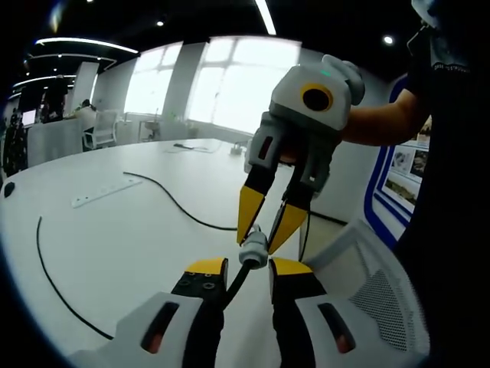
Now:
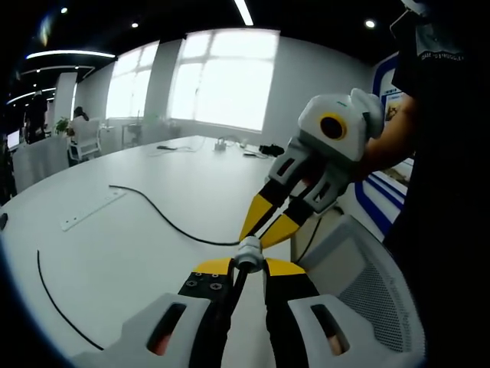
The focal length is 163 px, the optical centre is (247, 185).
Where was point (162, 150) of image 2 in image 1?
[179, 148]
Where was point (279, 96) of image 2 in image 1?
hidden
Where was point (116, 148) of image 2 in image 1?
[132, 141]
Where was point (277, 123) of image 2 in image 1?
hidden
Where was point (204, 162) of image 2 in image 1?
[219, 163]
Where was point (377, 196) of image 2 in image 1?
[384, 214]
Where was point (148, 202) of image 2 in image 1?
[163, 192]
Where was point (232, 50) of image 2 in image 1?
[254, 58]
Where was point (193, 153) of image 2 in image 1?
[209, 154]
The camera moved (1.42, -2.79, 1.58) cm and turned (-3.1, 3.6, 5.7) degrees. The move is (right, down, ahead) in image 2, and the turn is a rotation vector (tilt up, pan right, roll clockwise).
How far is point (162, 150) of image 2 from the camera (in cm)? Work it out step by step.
Match in image 1: (179, 148)
Lens distortion: too large to triangulate
Estimated depth ≈ 109.2 cm
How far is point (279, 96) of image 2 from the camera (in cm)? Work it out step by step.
Match in image 1: hidden, so can't triangulate
Estimated depth ≈ 203.5 cm
